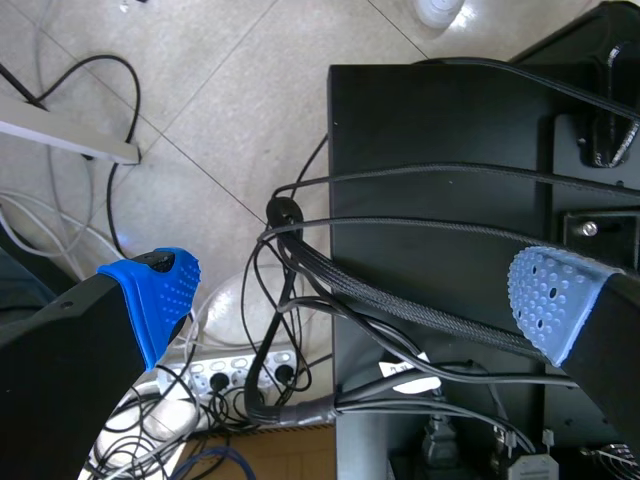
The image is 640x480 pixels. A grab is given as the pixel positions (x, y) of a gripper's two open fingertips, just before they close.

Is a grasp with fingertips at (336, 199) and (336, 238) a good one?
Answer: No

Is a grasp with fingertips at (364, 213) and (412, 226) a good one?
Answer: No

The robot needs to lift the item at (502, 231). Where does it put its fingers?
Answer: [[402, 242], [405, 198]]

